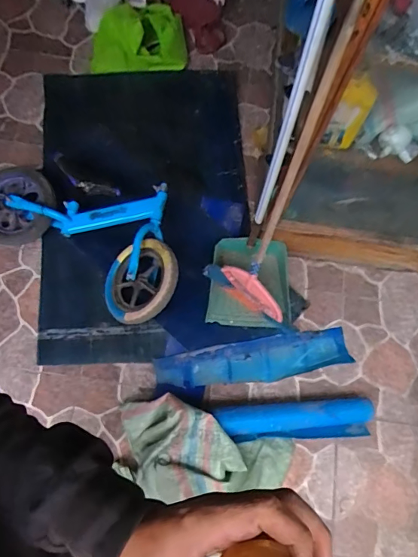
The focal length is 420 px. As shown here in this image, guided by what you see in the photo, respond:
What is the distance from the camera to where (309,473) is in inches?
48.82

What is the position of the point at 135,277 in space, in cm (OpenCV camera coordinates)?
(-23.2, 0.7, 133.0)

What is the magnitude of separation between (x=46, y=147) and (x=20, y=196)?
0.893ft

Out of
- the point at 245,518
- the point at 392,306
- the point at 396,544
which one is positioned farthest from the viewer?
the point at 392,306

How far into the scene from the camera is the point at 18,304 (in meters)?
1.382

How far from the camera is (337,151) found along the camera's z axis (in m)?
1.138

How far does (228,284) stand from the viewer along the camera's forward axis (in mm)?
1384

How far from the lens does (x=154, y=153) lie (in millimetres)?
1559

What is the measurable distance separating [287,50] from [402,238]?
2.516 feet

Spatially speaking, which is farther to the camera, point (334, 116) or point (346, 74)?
point (334, 116)

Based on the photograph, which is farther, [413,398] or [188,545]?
[413,398]

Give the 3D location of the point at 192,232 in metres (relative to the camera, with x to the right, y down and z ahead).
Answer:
(-0.068, -0.152, 1.625)

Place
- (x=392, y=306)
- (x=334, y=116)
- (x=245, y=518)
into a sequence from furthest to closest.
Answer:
(x=392, y=306), (x=334, y=116), (x=245, y=518)

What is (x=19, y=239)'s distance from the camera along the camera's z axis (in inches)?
57.72

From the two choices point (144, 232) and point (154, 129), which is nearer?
point (144, 232)

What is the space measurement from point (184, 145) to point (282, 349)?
80.6 cm

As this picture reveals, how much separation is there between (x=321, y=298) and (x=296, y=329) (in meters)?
0.165

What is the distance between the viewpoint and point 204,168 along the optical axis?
1.610 metres

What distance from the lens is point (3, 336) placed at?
133.1 centimetres

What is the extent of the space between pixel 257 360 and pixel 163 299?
1.211 ft

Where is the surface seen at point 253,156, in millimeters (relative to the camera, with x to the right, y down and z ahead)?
(161, -444, 1735)

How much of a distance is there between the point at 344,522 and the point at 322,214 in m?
0.932

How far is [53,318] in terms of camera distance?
54.30 inches
